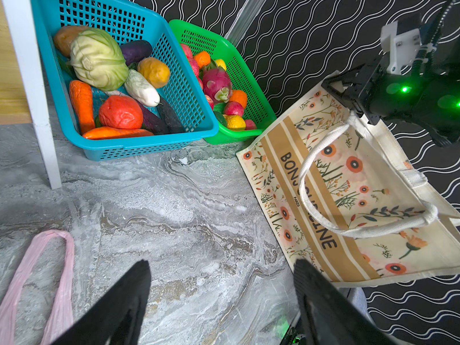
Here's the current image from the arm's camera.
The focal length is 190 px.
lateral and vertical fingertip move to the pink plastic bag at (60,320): 18 cm left, 16 cm down
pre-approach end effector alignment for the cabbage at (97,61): 21 cm left, 8 cm up
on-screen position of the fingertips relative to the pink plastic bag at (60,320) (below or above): above
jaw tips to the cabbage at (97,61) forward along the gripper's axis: 31 cm
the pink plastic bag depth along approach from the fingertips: 6 cm
